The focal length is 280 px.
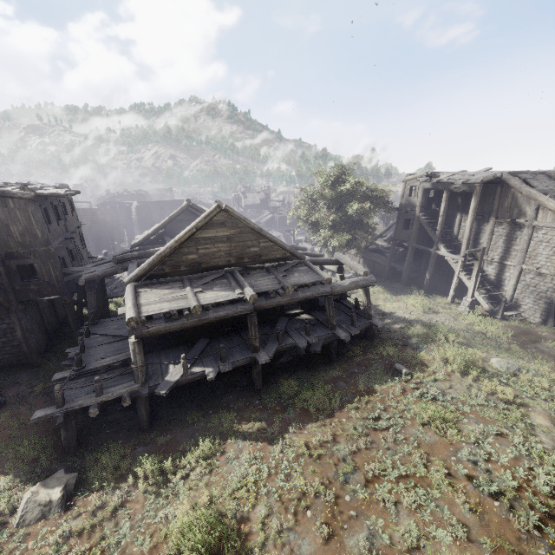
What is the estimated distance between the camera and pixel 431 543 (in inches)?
245

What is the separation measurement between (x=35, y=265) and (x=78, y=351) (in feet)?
21.5

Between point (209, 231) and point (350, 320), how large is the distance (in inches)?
344

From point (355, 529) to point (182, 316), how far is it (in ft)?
27.0

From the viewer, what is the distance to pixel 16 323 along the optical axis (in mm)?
14453

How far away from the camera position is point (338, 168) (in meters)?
24.5

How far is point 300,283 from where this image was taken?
12.9 m

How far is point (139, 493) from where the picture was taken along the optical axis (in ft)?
27.2

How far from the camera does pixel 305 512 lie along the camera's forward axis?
23.8ft

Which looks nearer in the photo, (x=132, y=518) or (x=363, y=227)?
(x=132, y=518)

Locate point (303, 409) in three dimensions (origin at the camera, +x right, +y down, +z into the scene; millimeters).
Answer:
(1045, 5224, 10961)

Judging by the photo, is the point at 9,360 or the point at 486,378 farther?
the point at 9,360

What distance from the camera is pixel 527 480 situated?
7.02 m

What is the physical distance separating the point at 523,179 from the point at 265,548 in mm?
25576

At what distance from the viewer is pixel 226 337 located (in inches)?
526

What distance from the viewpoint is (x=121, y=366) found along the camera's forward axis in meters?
11.6

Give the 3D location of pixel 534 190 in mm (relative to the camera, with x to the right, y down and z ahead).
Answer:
(16736, -5673, 18062)

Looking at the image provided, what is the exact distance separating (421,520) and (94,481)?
9356 mm

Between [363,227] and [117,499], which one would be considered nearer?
[117,499]

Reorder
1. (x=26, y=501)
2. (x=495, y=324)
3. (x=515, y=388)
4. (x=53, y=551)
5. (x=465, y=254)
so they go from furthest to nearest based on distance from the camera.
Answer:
1. (x=465, y=254)
2. (x=495, y=324)
3. (x=515, y=388)
4. (x=26, y=501)
5. (x=53, y=551)

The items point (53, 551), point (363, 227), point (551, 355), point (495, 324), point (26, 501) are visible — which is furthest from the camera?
point (363, 227)

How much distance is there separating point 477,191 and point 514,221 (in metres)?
3.29

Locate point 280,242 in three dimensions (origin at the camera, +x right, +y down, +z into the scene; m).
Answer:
(0.16, -1.80, 14.23)
